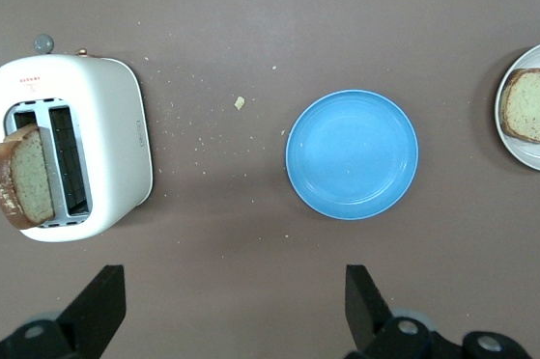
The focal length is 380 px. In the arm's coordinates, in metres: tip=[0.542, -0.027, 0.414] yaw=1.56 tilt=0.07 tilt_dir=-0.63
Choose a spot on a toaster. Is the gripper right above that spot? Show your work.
Toaster: pixel (84, 102)
Spot straight below the gripper: (264, 132)
Gap right in the image ≈ -0.199 m
Gap up in the image ≈ 0.061 m
Image right, in the arm's axes = (cos(yaw), sin(yaw)) = (cos(1.56), sin(1.56)) = (0.011, 1.000)
Image up, in the arm's axes = (-sin(yaw), cos(yaw)) = (-1.000, 0.011)
Move = gap right × image right + gap up × image up = -0.199 × (0.011, 1.000) + 0.061 × (-1.000, 0.011) = (-0.063, -0.198) m
Goal = tip + move = (0.542, -0.027) + (-0.063, -0.198) = (0.479, -0.225) m
Distance to move = √((-0.063)² + (-0.198)²) = 0.208 m
Lined up (within 0.02 m)? 0.208 ≥ 0.02, so no
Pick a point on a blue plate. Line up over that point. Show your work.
Blue plate: pixel (352, 144)
Spot straight below the gripper: (264, 132)
Gap right in the image ≈ 0.134 m
Gap up in the image ≈ -0.020 m
Image right, in the arm's axes = (cos(yaw), sin(yaw)) = (cos(1.56), sin(1.56)) = (0.011, 1.000)
Image up, in the arm's axes = (-sin(yaw), cos(yaw)) = (-1.000, 0.011)
Move = gap right × image right + gap up × image up = 0.134 × (0.011, 1.000) + (-0.020) × (-1.000, 0.011) = (0.021, 0.134) m
Goal = tip + move = (0.542, -0.027) + (0.021, 0.134) = (0.563, 0.107) m
Distance to move = √(0.021² + 0.134²) = 0.136 m
Lined up before moving (within 0.02 m)? 0.136 ≥ 0.02, so no
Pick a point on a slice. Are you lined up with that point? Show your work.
Slice: pixel (19, 176)
Spot straight below the gripper: (264, 132)
Gap right in the image ≈ -0.249 m
Gap up in the image ≈ -0.011 m
Image right, in the arm's axes = (cos(yaw), sin(yaw)) = (cos(1.56), sin(1.56)) = (0.011, 1.000)
Image up, in the arm's axes = (-sin(yaw), cos(yaw)) = (-1.000, 0.011)
Move = gap right × image right + gap up × image up = -0.249 × (0.011, 1.000) + (-0.011) × (-1.000, 0.011) = (0.008, -0.249) m
Goal = tip + move = (0.542, -0.027) + (0.008, -0.249) = (0.550, -0.276) m
Distance to move = √(0.008² + (-0.249)²) = 0.249 m
Lined up (within 0.02 m)? 0.249 ≥ 0.02, so no
